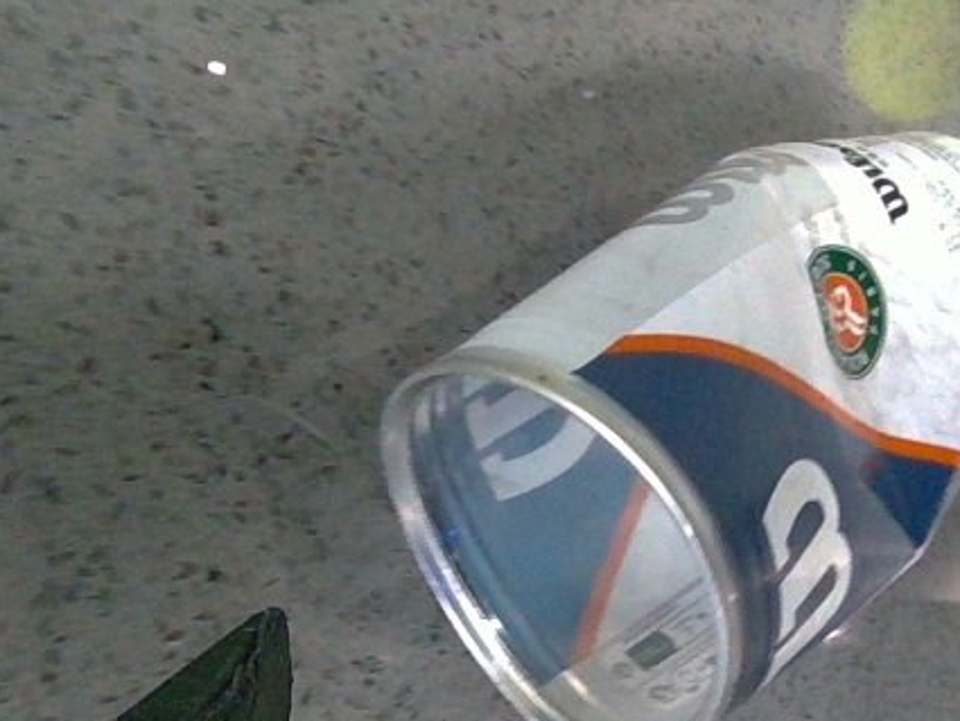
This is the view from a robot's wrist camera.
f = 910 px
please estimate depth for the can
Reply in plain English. Estimated at 12.6cm.
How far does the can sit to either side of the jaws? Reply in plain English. Should be 0.8cm to the right.
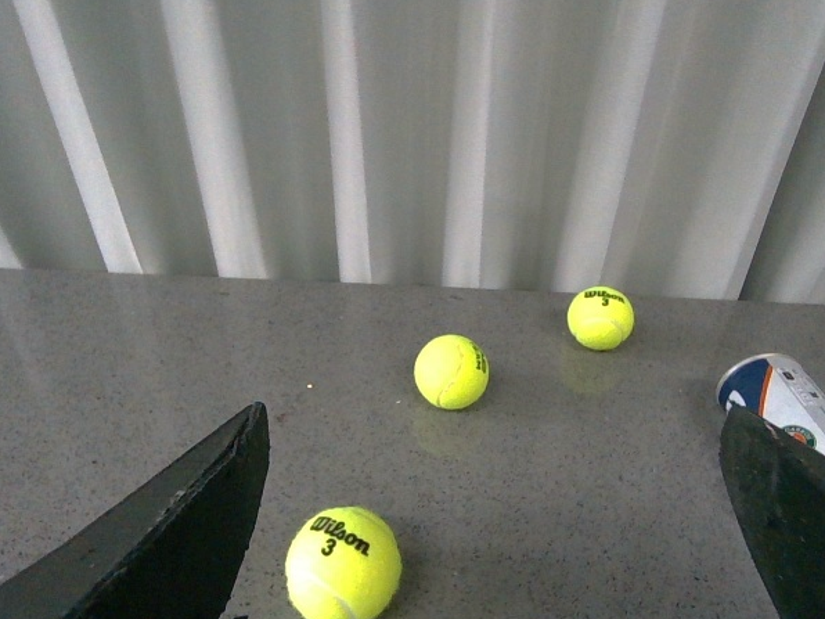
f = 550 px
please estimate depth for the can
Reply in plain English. Estimated at 43.0cm.
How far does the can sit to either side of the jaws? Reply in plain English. Should be 25.1cm to the right.
